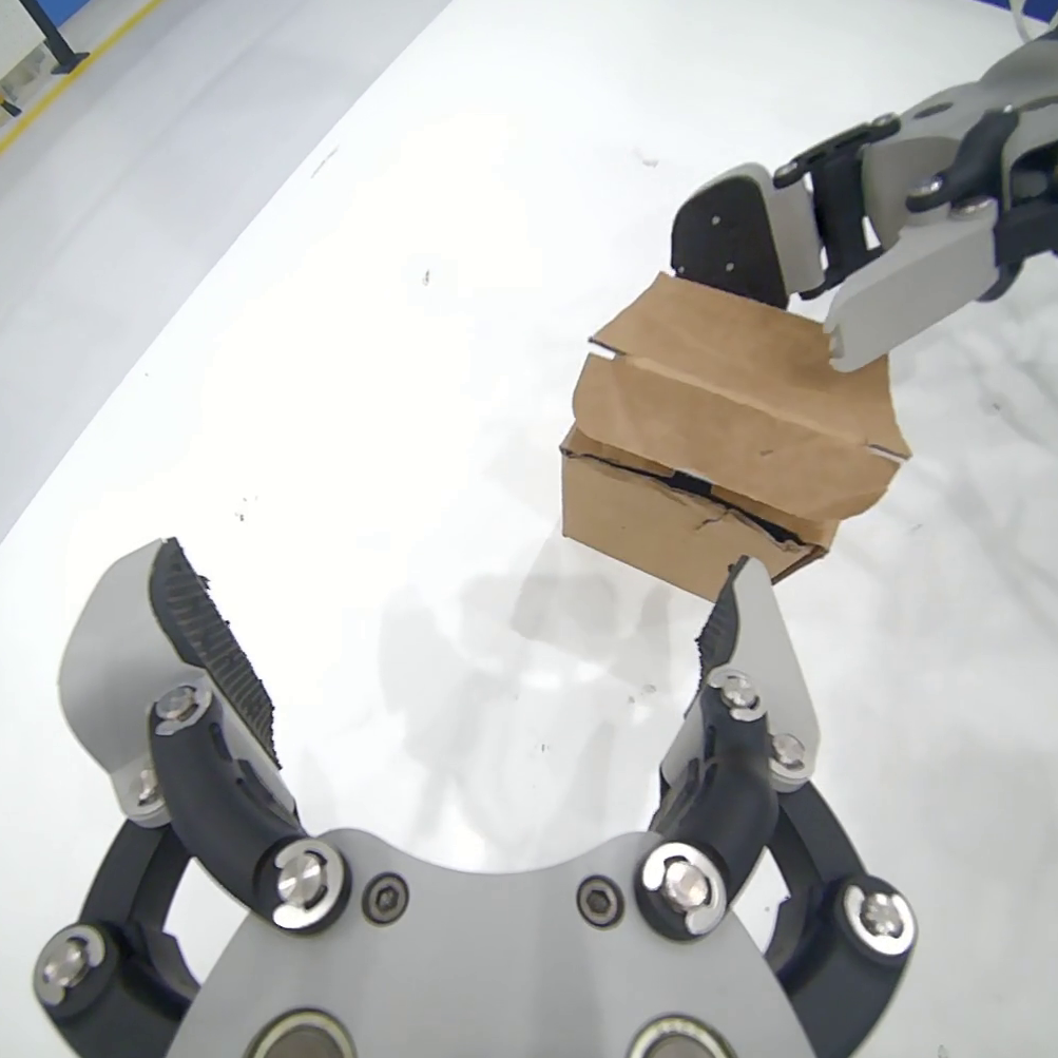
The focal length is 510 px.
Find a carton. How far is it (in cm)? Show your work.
Location: (716, 437)
Edge pixels: (580, 378), (865, 509)
Size in the image = √((865 - 580)² + (509 - 378)²) = 314 px
Real size ≈ 8.3 cm
Depth = focal length · real size / size in the image = 510 · 8.3 / 314 = 13.5 cm
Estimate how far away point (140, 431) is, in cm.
29.5
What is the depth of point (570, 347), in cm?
27.3
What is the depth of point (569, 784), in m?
0.205
